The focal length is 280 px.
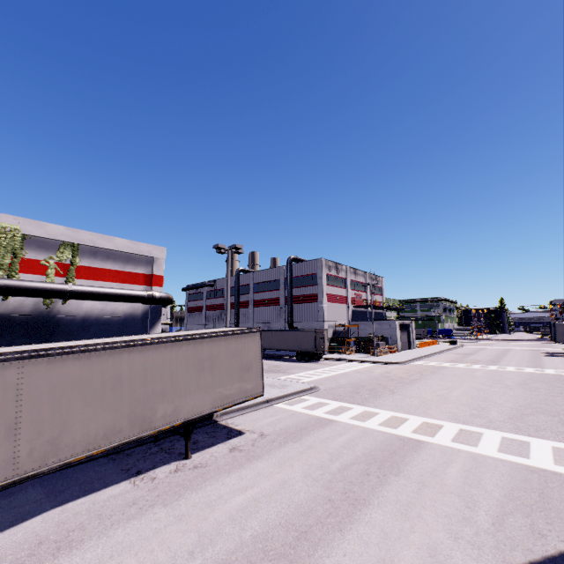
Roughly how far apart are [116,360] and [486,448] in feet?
40.6

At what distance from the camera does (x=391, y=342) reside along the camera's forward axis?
44.1 meters

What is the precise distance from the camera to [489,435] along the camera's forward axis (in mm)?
10961

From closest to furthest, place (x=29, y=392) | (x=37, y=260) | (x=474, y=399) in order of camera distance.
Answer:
(x=29, y=392), (x=474, y=399), (x=37, y=260)

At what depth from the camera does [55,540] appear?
578 cm

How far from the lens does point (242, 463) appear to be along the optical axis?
29.2ft

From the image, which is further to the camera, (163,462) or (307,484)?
(163,462)

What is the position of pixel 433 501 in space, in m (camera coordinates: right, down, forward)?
(3.69, 5.36, 6.88)

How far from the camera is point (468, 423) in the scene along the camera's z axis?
40.6 feet

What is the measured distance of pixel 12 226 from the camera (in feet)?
56.1

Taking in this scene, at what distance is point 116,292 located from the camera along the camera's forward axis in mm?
19969

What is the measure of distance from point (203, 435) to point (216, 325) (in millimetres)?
51747

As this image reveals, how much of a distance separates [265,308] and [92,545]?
153 ft

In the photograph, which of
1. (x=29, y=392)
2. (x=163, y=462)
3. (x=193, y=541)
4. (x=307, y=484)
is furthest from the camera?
(x=163, y=462)

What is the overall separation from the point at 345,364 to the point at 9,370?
99.7ft

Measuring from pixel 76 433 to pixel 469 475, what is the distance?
35.1 ft

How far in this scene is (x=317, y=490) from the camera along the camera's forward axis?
742cm

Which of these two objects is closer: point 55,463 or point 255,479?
point 55,463

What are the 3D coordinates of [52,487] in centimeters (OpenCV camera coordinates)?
(-627, 562, 770)

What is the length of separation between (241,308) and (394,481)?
5041 cm

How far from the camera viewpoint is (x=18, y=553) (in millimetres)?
5504

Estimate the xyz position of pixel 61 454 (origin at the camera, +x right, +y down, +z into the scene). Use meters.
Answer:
(-5.30, 4.13, 6.77)

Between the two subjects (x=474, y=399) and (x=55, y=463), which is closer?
(x=55, y=463)
